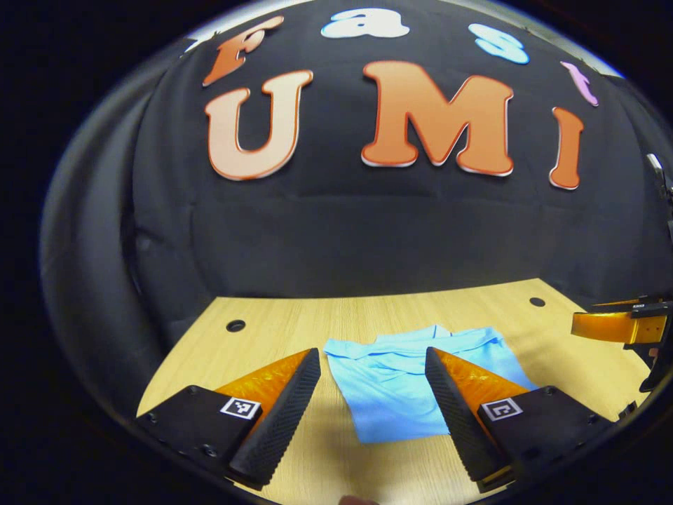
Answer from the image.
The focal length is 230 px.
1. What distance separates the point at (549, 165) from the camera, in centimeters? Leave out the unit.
32.9
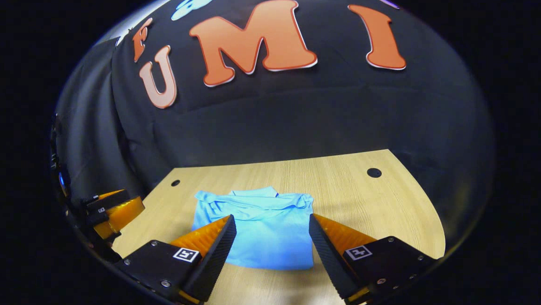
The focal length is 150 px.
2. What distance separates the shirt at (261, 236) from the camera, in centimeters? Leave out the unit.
29.4
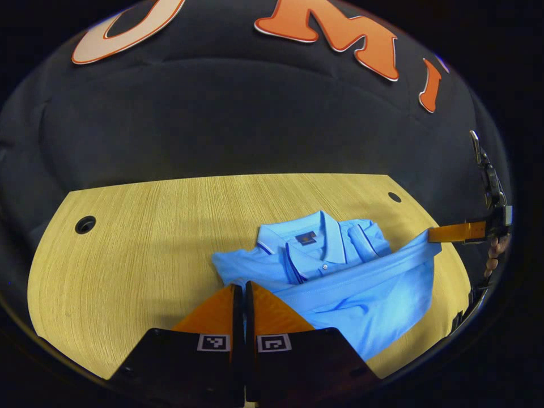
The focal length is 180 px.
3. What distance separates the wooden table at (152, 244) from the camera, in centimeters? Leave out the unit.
23.5
